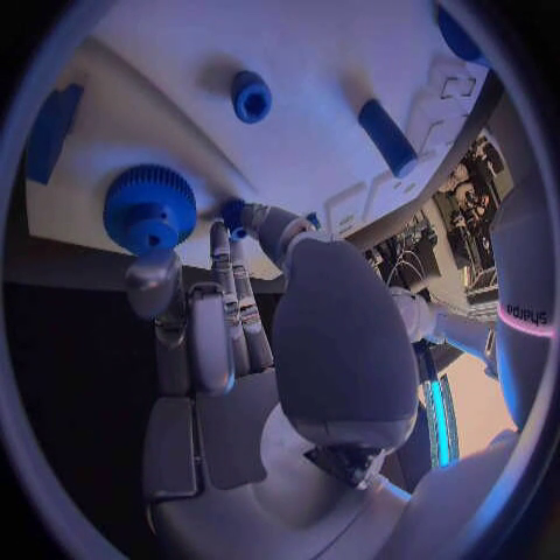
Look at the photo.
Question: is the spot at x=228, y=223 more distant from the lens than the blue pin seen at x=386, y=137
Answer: Yes.

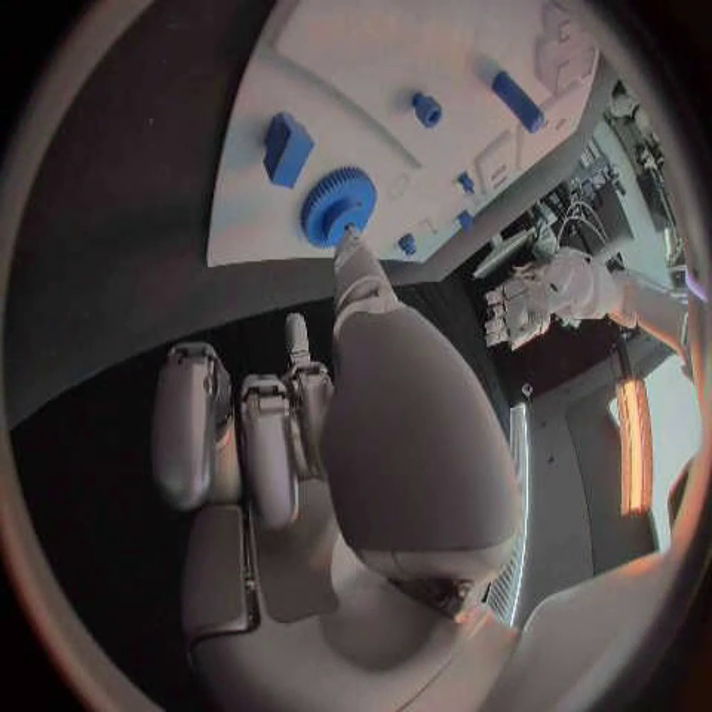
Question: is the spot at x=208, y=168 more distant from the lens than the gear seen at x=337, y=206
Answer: No.

